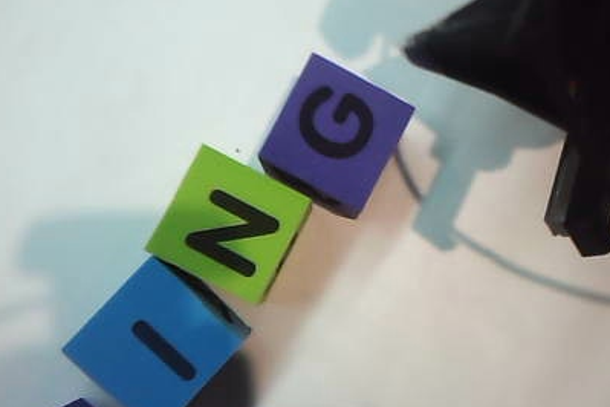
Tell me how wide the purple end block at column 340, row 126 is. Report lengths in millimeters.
approximately 48 mm

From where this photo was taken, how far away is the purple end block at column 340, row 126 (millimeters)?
approximately 290 mm

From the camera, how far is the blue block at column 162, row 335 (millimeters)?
approximately 275 mm

